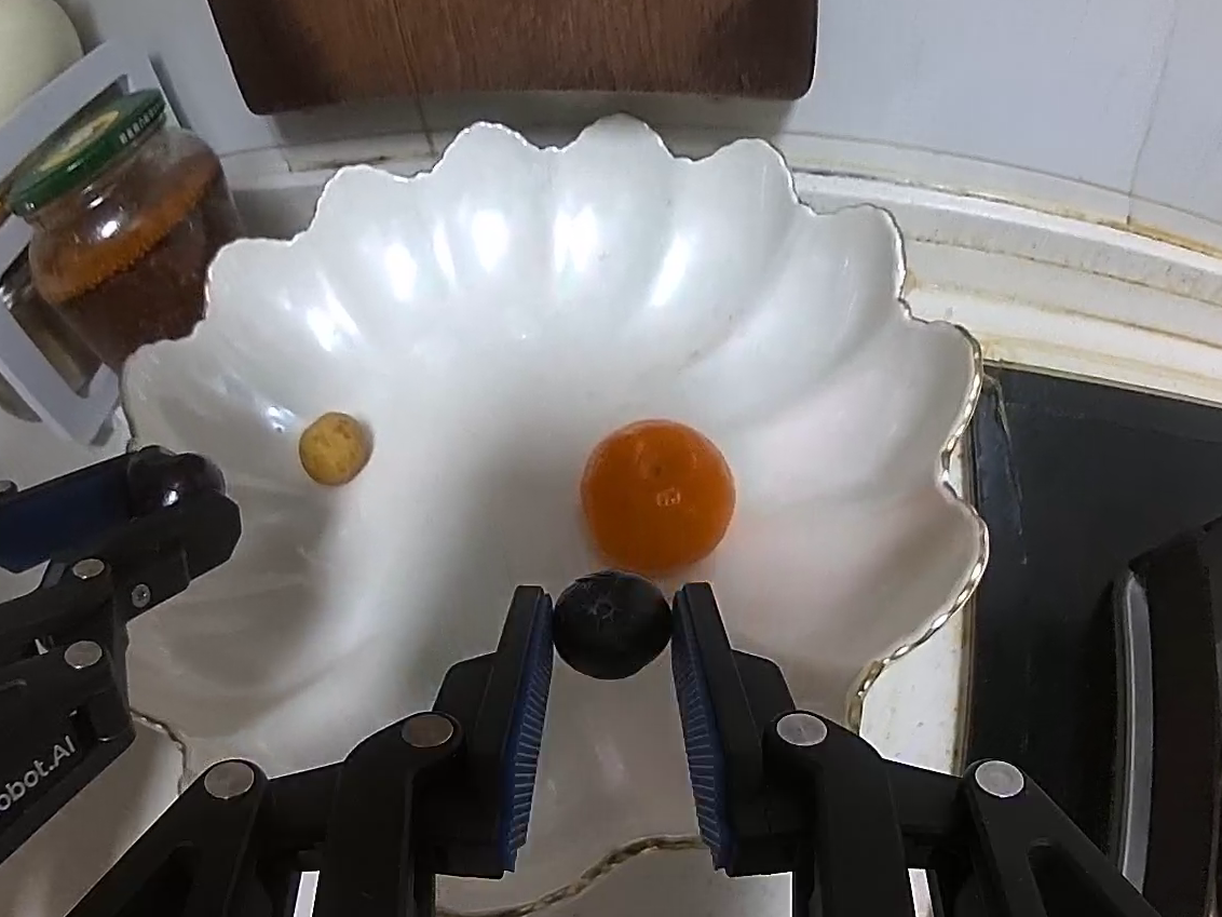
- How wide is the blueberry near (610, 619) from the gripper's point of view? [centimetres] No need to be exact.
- My estimate is 2 cm.
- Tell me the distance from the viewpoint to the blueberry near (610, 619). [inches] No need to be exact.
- I'd say 5 in.
